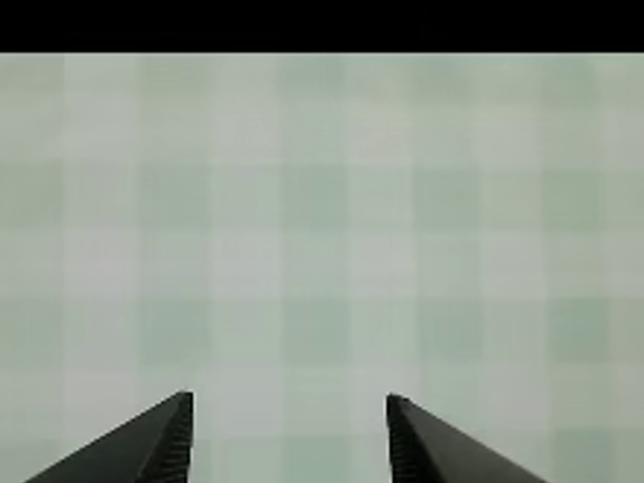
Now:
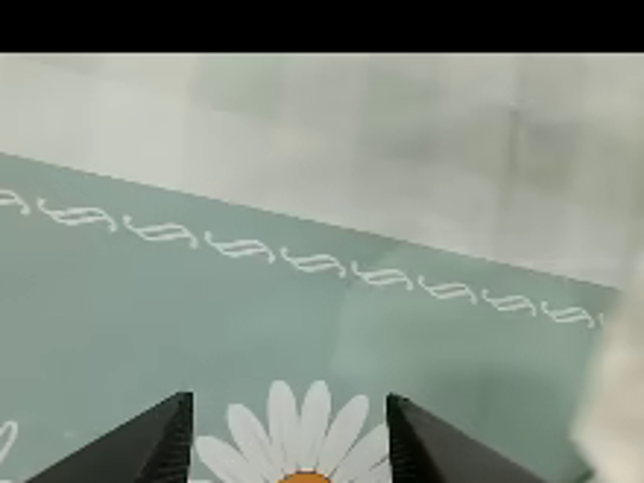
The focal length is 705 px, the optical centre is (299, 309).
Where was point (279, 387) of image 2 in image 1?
out of view
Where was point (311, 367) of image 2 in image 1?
out of view
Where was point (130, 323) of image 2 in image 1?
out of view
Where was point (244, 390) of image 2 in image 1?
out of view
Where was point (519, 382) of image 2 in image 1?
out of view
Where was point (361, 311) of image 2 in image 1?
out of view
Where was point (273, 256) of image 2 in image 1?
out of view
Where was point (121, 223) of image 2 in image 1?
out of view
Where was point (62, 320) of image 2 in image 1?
out of view
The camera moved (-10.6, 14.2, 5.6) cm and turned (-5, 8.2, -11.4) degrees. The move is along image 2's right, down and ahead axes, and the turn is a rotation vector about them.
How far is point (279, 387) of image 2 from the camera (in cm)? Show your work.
In image 1: out of view, so can't triangulate
Estimated depth: about 31.2 cm
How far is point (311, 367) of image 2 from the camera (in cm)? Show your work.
In image 1: out of view, so can't triangulate
Estimated depth: about 31.6 cm
